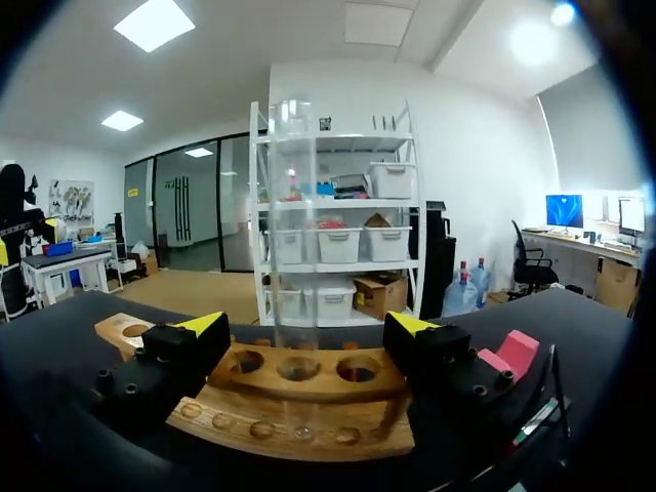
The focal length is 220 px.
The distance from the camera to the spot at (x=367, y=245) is 1.48 m.
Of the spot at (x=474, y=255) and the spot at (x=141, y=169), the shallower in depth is the spot at (x=474, y=255).
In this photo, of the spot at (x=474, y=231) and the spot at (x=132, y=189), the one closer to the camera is the spot at (x=474, y=231).
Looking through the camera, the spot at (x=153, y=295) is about 2.15 m away.
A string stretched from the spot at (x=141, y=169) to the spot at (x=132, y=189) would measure 0.48 m.
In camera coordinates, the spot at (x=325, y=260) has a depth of 1.41 m.
